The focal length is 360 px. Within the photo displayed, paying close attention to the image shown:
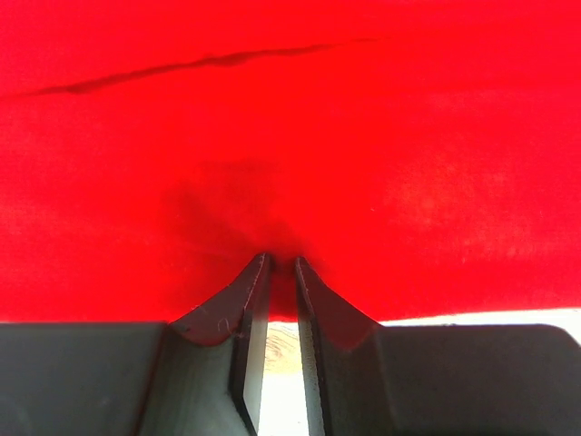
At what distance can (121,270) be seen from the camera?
0.144m

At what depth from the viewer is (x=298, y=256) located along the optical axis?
0.478 ft

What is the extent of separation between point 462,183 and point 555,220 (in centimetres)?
3.9

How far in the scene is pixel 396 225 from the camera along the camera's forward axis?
0.139m

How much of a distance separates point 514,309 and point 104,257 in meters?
0.169

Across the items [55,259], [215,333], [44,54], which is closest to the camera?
[215,333]

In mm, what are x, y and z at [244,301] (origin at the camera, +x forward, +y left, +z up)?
(94, 10, -21)

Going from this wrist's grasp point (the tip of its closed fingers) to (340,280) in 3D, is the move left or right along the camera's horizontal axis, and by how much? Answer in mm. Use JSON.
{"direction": "right", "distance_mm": 25}

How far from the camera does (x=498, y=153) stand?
0.429 feet

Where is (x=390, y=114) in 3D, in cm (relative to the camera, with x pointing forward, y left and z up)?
(12.9, -3.9, 3.9)

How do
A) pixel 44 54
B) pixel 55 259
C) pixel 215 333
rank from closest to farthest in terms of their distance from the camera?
1. pixel 215 333
2. pixel 44 54
3. pixel 55 259

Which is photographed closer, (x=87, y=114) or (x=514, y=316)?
(x=87, y=114)

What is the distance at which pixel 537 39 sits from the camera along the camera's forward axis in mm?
118

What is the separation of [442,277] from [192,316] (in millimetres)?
105

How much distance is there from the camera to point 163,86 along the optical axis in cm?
12.5

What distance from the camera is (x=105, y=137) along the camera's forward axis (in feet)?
0.434

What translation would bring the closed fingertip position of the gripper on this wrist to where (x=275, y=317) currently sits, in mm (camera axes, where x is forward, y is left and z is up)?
(7, 2, -24)

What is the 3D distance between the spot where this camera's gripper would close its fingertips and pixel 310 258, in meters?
0.013

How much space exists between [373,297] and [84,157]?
5.01 inches

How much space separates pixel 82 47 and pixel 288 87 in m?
0.071

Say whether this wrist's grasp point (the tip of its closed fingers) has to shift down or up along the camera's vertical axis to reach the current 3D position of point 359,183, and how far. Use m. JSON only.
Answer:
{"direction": "up", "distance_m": 0.033}

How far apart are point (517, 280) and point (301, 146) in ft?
0.333

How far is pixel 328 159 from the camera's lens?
0.435 ft

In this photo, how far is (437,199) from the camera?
136mm

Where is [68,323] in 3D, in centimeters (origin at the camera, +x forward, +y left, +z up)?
(3.4, 2.1, -1.0)

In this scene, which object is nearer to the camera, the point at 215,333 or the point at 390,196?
the point at 215,333
